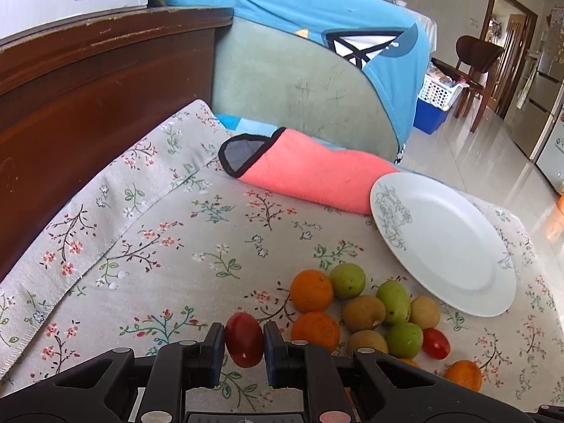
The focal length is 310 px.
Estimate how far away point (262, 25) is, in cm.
35.3
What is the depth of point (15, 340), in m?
0.157
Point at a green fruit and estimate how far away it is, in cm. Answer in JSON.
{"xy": [347, 277], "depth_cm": 20.9}
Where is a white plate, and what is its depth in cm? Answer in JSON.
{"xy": [435, 233], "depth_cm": 29.0}
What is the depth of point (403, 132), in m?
0.396
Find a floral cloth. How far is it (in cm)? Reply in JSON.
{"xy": [113, 273], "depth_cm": 22.4}
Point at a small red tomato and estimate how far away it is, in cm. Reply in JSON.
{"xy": [435, 343], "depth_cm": 19.0}
